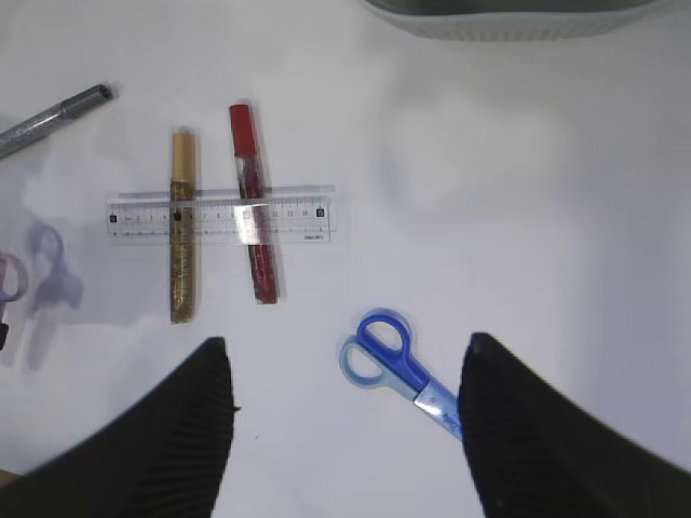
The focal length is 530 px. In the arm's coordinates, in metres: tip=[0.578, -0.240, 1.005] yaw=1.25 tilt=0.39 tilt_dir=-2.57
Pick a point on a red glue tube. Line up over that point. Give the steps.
Red glue tube: at (262, 273)
Where the gripper would land: (442, 219)
Offset right in the image ≈ -0.114 m
Offset up in the image ≈ -0.038 m
Image right, in the arm's axes = (cos(yaw), sin(yaw)) = (cos(1.25), sin(1.25)) = (0.315, 0.949)
Image up, in the arm's axes = (-sin(yaw), cos(yaw)) = (-0.949, 0.315)
Move = offset right · image right + offset up · image up = -0.114 · (0.315, 0.949) + (-0.038) · (-0.949, 0.315) = (0.000, -0.120) m
Goal = tip + move = (0.578, -0.240) + (0.000, -0.120) = (0.578, -0.360) m
Distance to move = √(0.000² + (-0.120)²) = 0.120 m
Lined up already (within 0.02 m)? 0.120 ≥ 0.02, so no
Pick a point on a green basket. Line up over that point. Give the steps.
Green basket: at (507, 19)
Where the gripper would land: (442, 219)
Offset right in the image ≈ 0.032 m
Offset up in the image ≈ 0.094 m
Image right, in the arm's axes = (cos(yaw), sin(yaw)) = (cos(1.25), sin(1.25)) = (0.315, 0.949)
Image up, in the arm's axes = (-sin(yaw), cos(yaw)) = (-0.949, 0.315)
Move = offset right · image right + offset up · image up = 0.032 · (0.315, 0.949) + 0.094 · (-0.949, 0.315) = (-0.079, 0.060) m
Goal = tip + move = (0.578, -0.240) + (-0.079, 0.060) = (0.499, -0.180) m
Distance to move = √((-0.079)² + 0.060²) = 0.099 m
Lined up already (within 0.02 m)? 0.099 ≥ 0.02, so no
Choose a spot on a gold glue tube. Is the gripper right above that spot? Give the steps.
Gold glue tube: at (181, 231)
Where the gripper would land: (442, 219)
Offset right in the image ≈ -0.174 m
Offset up in the image ≈ -0.013 m
Image right, in the arm's axes = (cos(yaw), sin(yaw)) = (cos(1.25), sin(1.25)) = (0.315, 0.949)
Image up, in the arm's axes = (-sin(yaw), cos(yaw)) = (-0.949, 0.315)
Move = offset right · image right + offset up · image up = -0.174 · (0.315, 0.949) + (-0.013) · (-0.949, 0.315) = (-0.042, -0.169) m
Goal = tip + move = (0.578, -0.240) + (-0.042, -0.169) = (0.536, -0.409) m
Distance to move = √((-0.042)² + (-0.169)²) = 0.174 m
Lined up (within 0.02 m)? 0.174 ≥ 0.02, so no
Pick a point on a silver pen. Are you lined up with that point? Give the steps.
Silver pen: at (54, 120)
Where the gripper would land: (442, 219)
Offset right in the image ≈ -0.274 m
Offset up in the image ≈ 0.062 m
Image right, in the arm's axes = (cos(yaw), sin(yaw)) = (cos(1.25), sin(1.25)) = (0.315, 0.949)
Image up, in the arm's axes = (-sin(yaw), cos(yaw)) = (-0.949, 0.315)
Move = offset right · image right + offset up · image up = -0.274 · (0.315, 0.949) + 0.062 · (-0.949, 0.315) = (-0.145, -0.240) m
Goal = tip + move = (0.578, -0.240) + (-0.145, -0.240) = (0.433, -0.480) m
Distance to move = √((-0.145)² + (-0.240)²) = 0.280 m
Lined up (within 0.02 m)? 0.280 ≥ 0.02, so no
